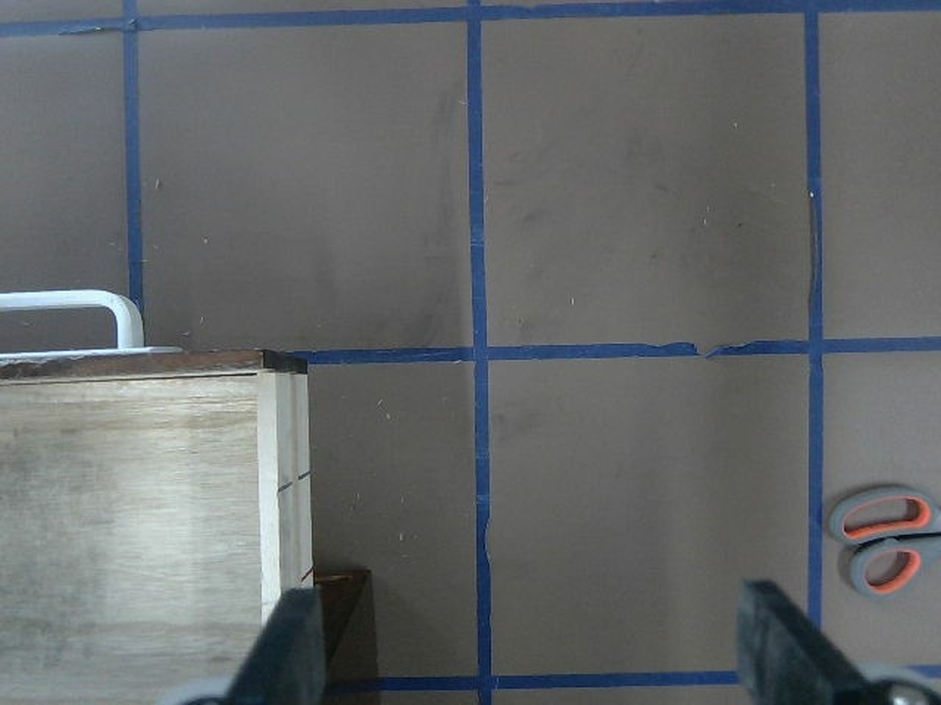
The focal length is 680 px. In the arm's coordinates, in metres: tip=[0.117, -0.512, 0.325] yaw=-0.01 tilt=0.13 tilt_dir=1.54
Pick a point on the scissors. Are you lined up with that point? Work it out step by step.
Scissors: pixel (909, 536)
Going straight down, the gripper lands at: (494, 449)
Gap right in the image ≈ 0.296 m
Gap up in the image ≈ -0.069 m
Image right, in the arm's axes = (cos(yaw), sin(yaw)) = (cos(-0.01), sin(-0.01)) = (1.000, -0.010)
Image up, in the arm's axes = (-sin(yaw), cos(yaw)) = (0.010, 1.000)
Move = gap right · image right + gap up · image up = 0.296 · (1.000, -0.010) + (-0.069) · (0.010, 1.000) = (0.295, -0.072) m
Target = tip + move = (0.117, -0.512) + (0.295, -0.072) = (0.412, -0.584) m
Length of the move = √(0.295² + (-0.072)²) = 0.304 m
Lined up (within 0.02 m)? 0.304 ≥ 0.02, so no
